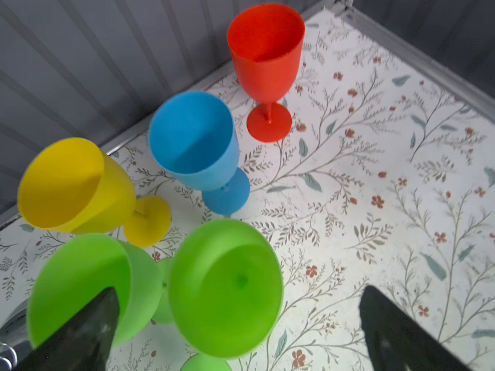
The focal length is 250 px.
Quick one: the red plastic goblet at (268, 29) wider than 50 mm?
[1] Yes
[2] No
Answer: 1
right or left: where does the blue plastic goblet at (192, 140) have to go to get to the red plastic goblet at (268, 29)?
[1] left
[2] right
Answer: 2
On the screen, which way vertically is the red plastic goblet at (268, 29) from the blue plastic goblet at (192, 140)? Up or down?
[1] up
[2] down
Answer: 1
